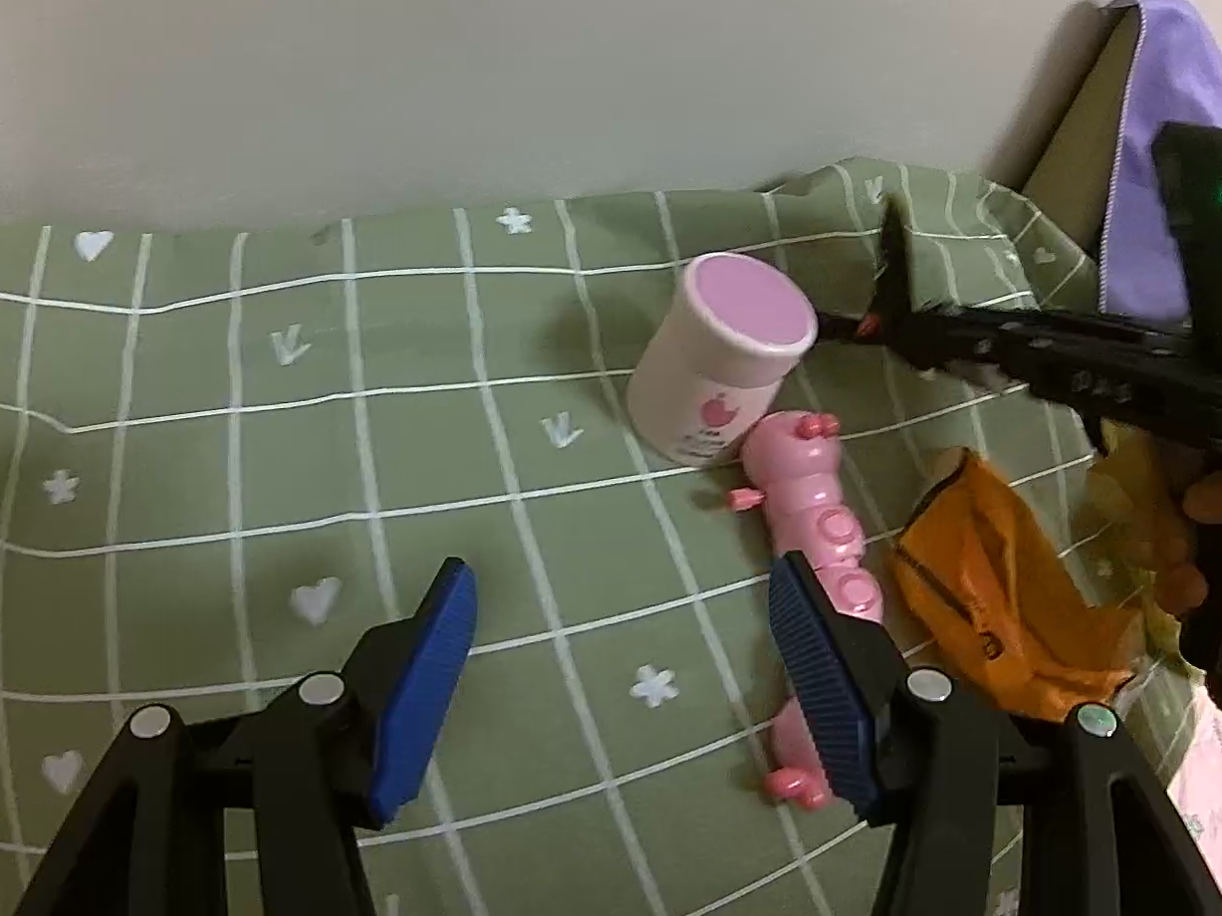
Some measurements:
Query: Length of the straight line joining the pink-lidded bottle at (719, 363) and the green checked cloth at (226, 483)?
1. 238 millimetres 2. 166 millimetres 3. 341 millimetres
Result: 2
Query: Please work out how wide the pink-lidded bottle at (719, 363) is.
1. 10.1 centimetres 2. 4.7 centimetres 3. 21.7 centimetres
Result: 2
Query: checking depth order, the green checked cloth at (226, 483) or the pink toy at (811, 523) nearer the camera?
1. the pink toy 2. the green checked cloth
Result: 2
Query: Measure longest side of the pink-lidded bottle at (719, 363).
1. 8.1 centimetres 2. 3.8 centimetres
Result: 1
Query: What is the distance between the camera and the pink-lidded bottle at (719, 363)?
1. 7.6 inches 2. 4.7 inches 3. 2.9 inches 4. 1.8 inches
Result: 1
